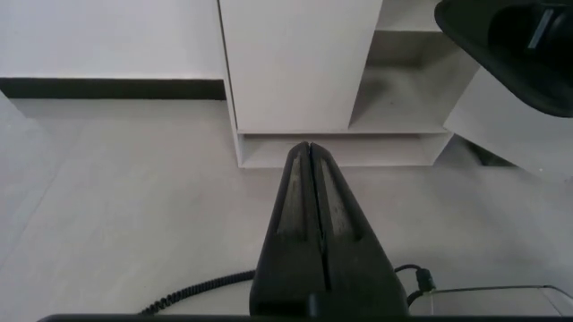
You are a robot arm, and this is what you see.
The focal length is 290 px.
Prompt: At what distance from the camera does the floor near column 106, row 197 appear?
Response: About 486 millimeters.

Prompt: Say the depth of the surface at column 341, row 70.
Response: The depth is 387 millimeters.

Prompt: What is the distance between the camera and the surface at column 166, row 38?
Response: 534 millimeters, roughly.

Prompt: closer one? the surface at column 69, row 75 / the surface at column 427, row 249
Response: The surface at column 427, row 249 sits closer.

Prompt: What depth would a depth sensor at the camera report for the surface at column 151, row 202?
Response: The surface at column 151, row 202 sits about 485 millimeters away.

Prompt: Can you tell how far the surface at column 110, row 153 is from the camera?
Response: The depth is 538 millimeters.

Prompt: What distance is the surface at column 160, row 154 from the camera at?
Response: About 544 millimeters.

